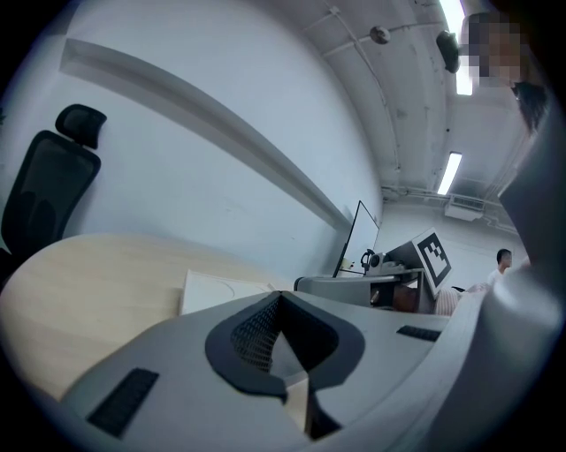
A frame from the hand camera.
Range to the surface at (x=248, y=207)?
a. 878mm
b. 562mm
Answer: a. 878mm
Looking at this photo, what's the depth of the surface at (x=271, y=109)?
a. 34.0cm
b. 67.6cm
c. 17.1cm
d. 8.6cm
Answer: b. 67.6cm
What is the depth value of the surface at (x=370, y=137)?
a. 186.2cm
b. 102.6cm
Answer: a. 186.2cm
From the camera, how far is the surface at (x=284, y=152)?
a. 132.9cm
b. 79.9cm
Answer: b. 79.9cm
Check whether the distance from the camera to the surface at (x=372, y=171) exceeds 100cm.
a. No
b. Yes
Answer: b. Yes
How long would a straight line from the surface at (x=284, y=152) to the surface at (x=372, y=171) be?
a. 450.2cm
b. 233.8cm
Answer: b. 233.8cm
